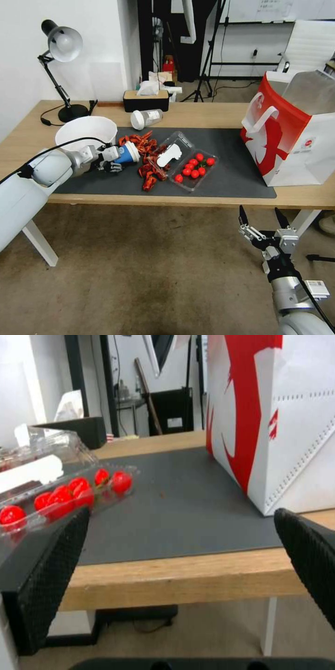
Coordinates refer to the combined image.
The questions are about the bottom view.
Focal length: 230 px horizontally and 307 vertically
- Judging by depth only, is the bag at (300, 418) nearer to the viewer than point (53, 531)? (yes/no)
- No.
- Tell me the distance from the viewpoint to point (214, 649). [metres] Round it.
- Roughly 1.07 metres.
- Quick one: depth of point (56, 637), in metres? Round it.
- Roughly 1.15 metres.
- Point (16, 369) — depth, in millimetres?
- Roughly 732 millimetres.
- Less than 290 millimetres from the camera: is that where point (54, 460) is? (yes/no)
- No.
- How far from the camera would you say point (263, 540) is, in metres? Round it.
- Roughly 0.22 metres.
